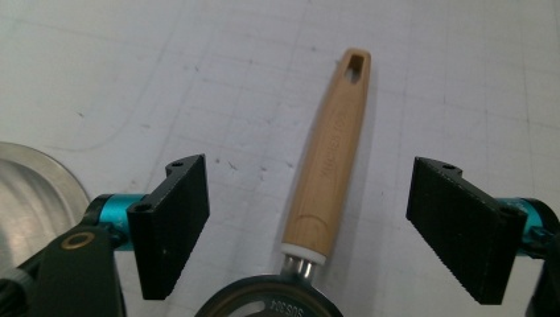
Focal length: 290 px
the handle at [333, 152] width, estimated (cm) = 2.3
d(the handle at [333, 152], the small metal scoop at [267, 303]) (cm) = 7.2
